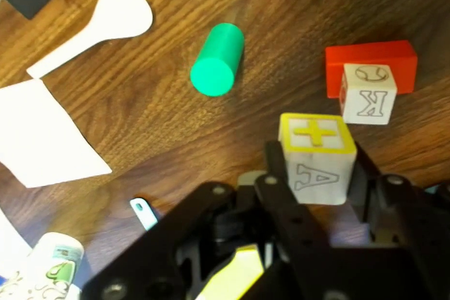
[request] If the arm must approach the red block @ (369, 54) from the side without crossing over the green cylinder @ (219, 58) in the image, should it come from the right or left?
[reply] right
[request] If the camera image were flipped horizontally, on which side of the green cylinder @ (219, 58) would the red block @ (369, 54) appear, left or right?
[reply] left
